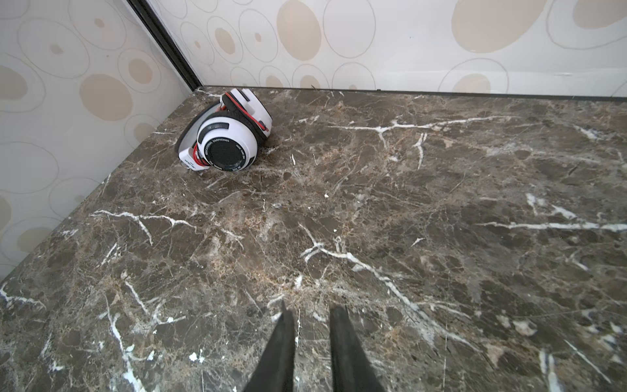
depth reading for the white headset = 0.346m
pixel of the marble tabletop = x=407, y=204
